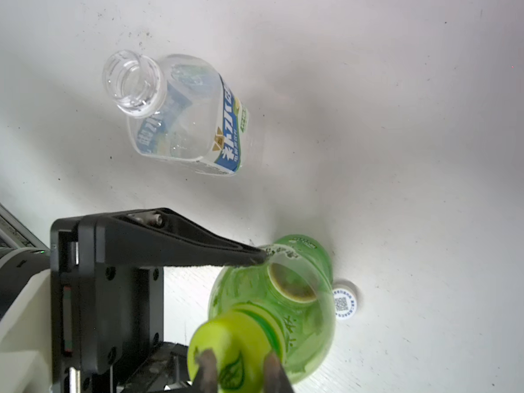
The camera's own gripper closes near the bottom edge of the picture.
### Looking at the image, is the white cap at (343, 304) situated on the gripper's left or right?
Right, judging by the image.

### How far must the fingertips go to be at the yellow-green cap at (229, 365)? Measure in cm.
About 0.3 cm.

### remaining TCP advance to the white cap at (343, 304)? Measure in cm.
Looks like 15.8 cm.

